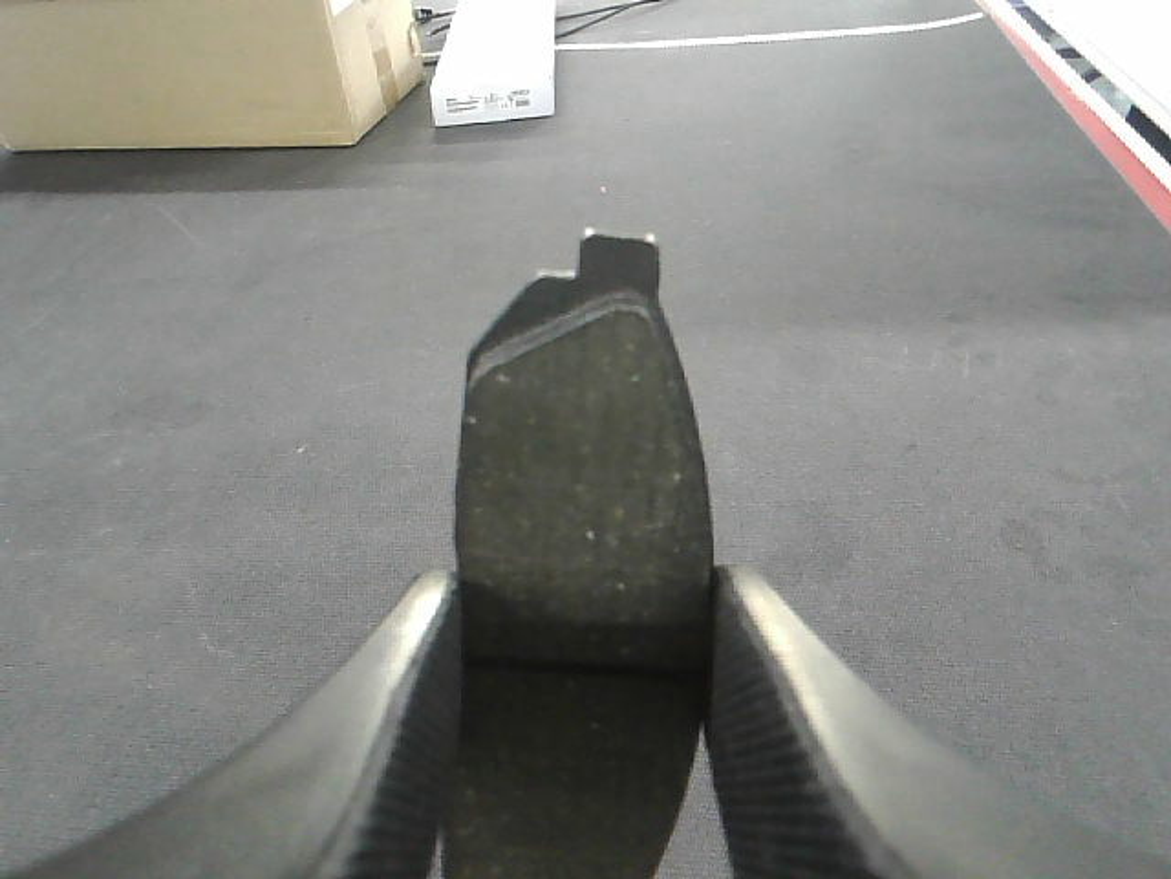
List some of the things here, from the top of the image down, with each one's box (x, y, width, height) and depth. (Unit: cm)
cardboard box: [0, 0, 423, 150]; 101.6 cm
white box: [430, 0, 126, 126]; 106.4 cm

